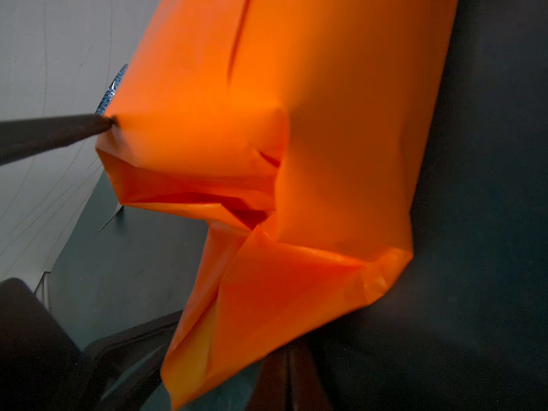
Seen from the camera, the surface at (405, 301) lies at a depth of 8 cm.
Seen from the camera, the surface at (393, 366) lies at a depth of 8 cm.
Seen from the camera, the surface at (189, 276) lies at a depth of 17 cm.
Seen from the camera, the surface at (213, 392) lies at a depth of 13 cm.
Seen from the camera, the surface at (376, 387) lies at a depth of 8 cm.
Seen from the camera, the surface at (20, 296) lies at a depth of 12 cm.
